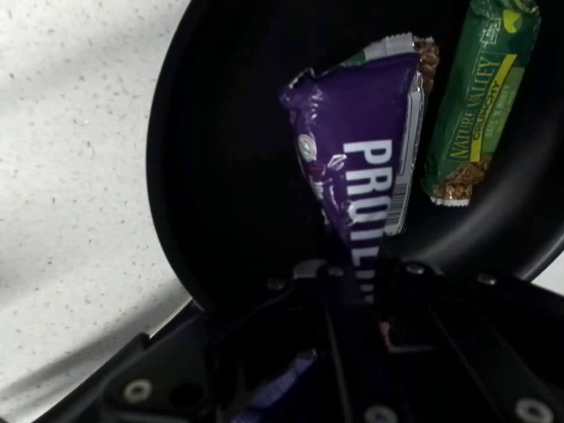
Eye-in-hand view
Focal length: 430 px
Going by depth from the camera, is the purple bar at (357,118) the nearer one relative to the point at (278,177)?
Yes.

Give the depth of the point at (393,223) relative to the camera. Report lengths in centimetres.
Estimated at 28.4cm.

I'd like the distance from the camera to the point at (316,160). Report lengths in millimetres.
About 144mm from the camera.

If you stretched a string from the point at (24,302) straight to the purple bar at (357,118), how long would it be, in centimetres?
It's about 24.4cm.

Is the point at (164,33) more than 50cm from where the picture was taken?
No.

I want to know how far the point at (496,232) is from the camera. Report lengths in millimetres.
I'd estimate 320mm.

